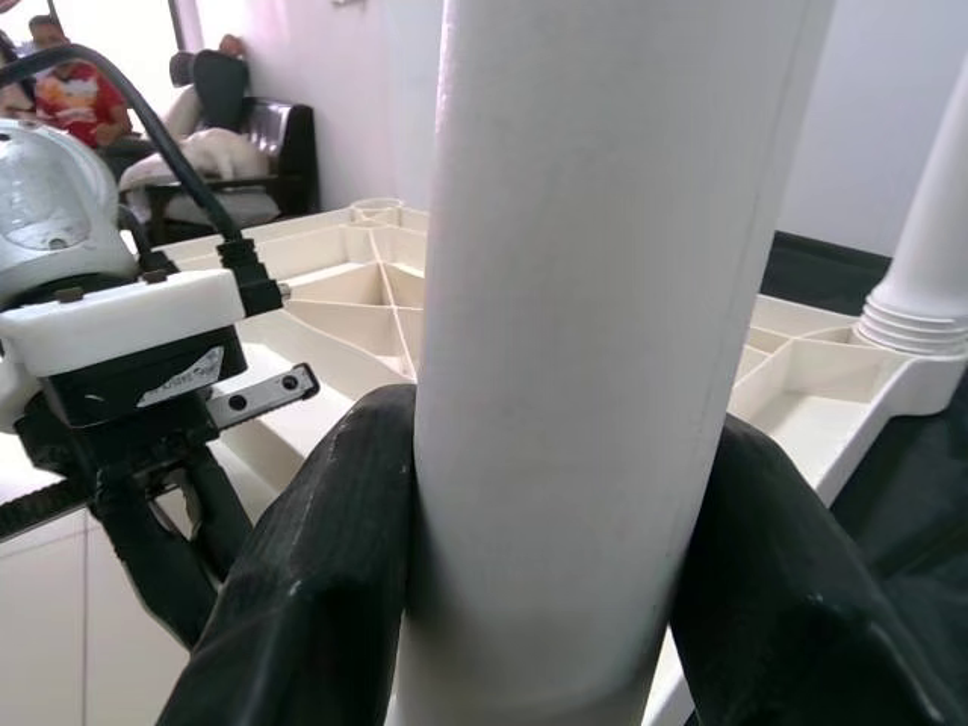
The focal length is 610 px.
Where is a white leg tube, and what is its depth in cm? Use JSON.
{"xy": [616, 139], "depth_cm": 5.3}
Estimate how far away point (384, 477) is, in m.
0.065
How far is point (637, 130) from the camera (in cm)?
5.3
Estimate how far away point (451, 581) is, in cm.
6.7
